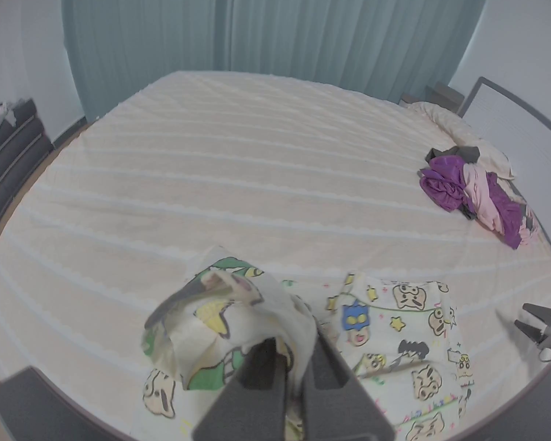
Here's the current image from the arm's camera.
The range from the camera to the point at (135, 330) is 0.183 m.
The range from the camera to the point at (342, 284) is 0.246 m.
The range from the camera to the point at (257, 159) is 0.397 m.
